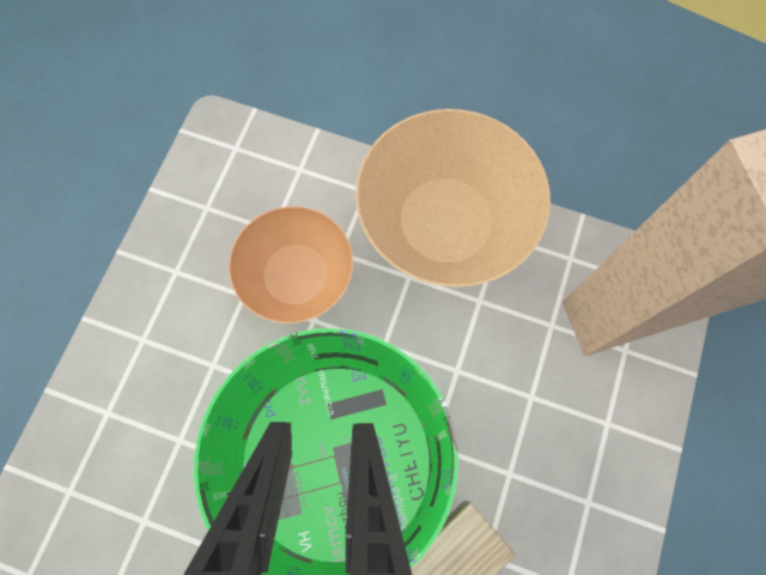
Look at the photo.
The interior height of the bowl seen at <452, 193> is 41 mm.
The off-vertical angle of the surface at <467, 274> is 35°.
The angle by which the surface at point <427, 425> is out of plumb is 9°.
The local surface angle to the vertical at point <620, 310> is 0°.
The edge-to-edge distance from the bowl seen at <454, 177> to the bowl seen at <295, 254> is 18 mm.
